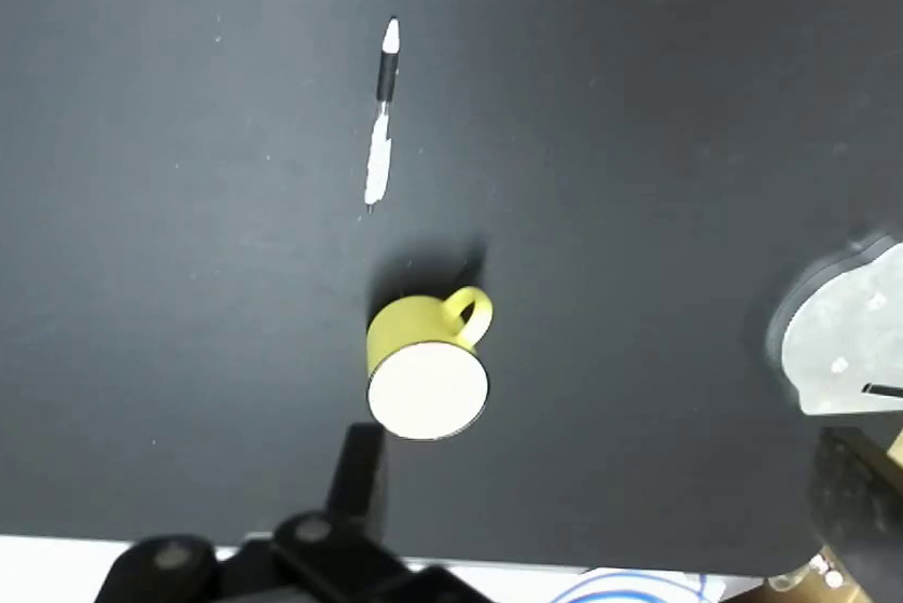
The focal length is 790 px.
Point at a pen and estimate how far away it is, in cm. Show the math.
Pixel: (381, 132)
Edge pixels: (375, 202), (393, 17)
Size in pixels = sqrt((393 - 375)^2 + (202 - 17)^2) = 186 px
Actual size ≈ 13.3 cm
Distance from the camera = focal length * actual size / size in pixels = 790 * 13.3 / 186 = 56.5 cm
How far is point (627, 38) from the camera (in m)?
0.57
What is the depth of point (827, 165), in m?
0.66
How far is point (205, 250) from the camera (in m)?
0.61
